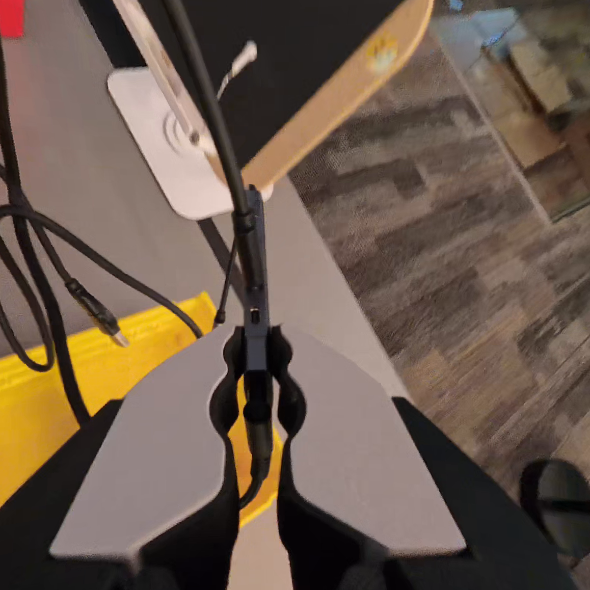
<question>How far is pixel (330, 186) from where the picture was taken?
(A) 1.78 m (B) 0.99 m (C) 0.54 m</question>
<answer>(A)</answer>
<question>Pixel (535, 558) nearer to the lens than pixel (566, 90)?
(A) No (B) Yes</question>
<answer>(B)</answer>
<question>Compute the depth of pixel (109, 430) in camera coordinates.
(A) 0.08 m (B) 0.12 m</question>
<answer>(A)</answer>
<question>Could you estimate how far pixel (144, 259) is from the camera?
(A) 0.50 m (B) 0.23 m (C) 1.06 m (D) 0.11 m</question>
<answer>(A)</answer>
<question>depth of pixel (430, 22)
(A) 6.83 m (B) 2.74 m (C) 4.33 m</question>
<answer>(B)</answer>
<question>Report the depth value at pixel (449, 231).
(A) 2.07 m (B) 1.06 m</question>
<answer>(A)</answer>
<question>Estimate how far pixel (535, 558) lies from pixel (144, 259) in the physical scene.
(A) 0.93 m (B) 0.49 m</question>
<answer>(B)</answer>
